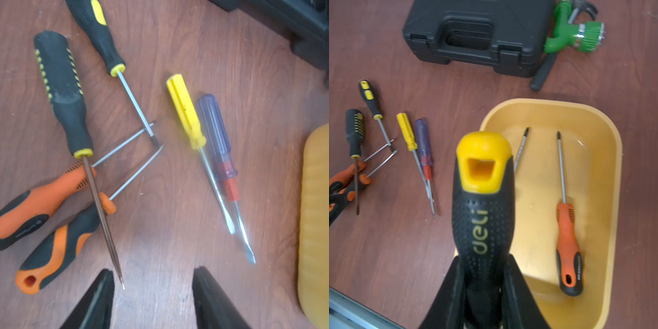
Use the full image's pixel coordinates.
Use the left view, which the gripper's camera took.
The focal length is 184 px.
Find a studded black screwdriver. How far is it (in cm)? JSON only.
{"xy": [62, 90], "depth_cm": 13.4}
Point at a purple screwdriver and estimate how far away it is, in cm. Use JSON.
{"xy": [214, 128], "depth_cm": 18.1}
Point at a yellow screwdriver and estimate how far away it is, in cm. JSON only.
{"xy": [184, 110], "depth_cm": 17.4}
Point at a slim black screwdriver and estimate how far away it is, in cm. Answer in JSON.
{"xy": [101, 40], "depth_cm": 15.6}
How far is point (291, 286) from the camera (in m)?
0.209
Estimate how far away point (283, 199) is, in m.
0.216
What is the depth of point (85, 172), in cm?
14.0
